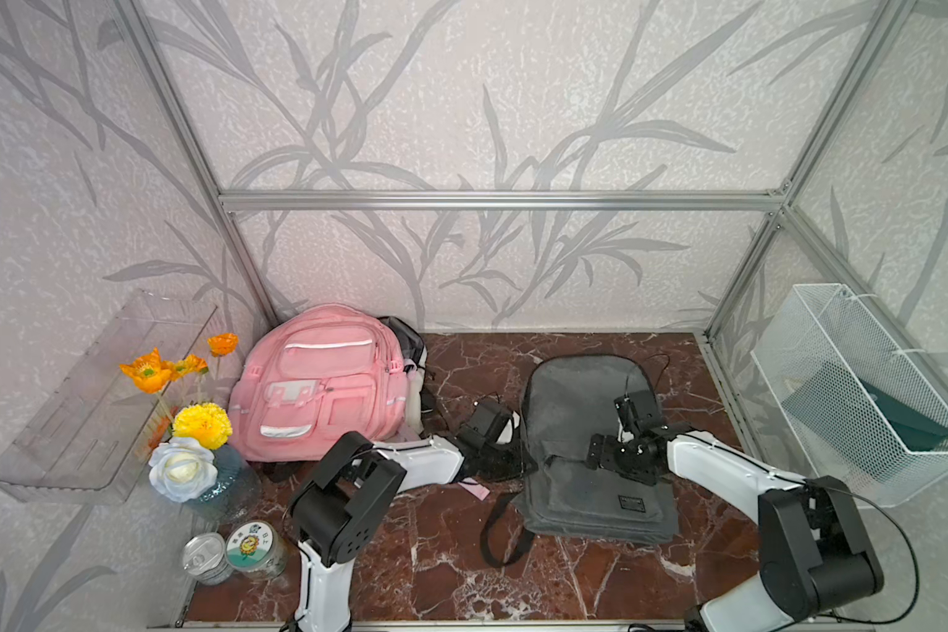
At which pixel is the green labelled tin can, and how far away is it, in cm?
(256, 549), 78.2 cm
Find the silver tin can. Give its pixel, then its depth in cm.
(204, 555), 80.9 cm
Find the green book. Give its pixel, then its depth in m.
(910, 428), 0.641 m
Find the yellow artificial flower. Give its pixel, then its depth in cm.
(208, 422), 68.3 cm
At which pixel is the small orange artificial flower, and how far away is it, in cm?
(223, 343), 75.1 cm
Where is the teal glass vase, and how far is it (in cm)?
(235, 491), 95.2 cm
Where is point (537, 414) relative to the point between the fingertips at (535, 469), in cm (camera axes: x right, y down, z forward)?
1.6, -10.5, 8.3
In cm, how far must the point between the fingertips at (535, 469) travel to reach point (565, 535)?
13.7
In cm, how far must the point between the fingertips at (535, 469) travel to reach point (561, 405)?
17.6
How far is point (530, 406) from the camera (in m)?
1.032
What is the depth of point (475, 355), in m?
1.189
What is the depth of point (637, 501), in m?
0.884
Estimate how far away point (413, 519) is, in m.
0.907
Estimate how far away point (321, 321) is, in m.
1.168
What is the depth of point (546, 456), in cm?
94.9
